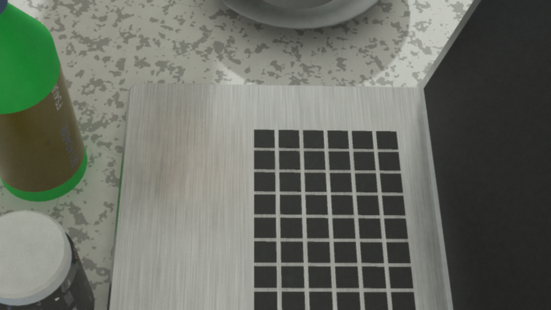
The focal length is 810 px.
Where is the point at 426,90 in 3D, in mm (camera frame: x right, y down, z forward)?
(119, -51, 641)

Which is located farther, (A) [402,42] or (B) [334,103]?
(A) [402,42]

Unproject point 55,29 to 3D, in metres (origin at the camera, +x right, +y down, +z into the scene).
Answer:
(-0.186, -0.106, 0.688)

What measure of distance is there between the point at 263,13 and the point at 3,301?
0.332 metres

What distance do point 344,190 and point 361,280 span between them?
0.071 metres

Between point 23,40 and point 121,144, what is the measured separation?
0.163 m

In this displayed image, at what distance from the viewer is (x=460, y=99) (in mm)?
575

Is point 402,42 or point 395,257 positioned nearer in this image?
point 395,257

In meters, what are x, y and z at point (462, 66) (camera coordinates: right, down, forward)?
(0.133, -0.063, 0.578)

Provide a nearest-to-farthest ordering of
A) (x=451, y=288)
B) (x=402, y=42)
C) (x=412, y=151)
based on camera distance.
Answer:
(x=451, y=288)
(x=412, y=151)
(x=402, y=42)

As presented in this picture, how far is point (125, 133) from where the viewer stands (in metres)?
0.624

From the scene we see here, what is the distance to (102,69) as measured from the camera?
2.193ft

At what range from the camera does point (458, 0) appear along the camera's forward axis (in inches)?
28.57

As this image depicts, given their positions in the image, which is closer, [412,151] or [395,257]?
[395,257]

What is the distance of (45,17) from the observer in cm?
69.4

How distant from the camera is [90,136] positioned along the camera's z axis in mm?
634

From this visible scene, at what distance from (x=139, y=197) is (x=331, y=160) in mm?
146

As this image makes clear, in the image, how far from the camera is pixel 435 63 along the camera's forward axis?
2.065 ft

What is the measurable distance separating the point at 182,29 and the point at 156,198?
171mm

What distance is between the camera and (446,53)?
610 millimetres

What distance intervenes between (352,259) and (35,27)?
26.3 centimetres

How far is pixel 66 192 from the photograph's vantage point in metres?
0.607

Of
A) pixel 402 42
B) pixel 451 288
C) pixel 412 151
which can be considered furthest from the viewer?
pixel 402 42
